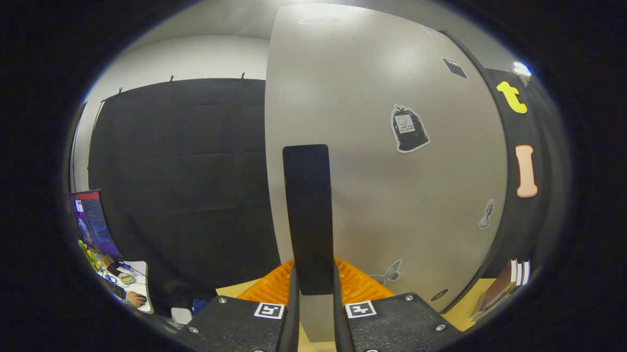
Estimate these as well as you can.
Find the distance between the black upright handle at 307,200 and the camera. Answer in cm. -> 11.5
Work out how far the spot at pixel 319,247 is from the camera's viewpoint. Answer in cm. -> 11.7
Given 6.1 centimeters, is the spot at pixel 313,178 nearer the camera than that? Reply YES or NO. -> NO
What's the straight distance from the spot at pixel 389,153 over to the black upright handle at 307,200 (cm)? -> 8.8
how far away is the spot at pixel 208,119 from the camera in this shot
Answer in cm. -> 82.6
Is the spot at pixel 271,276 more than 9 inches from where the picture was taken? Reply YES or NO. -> NO
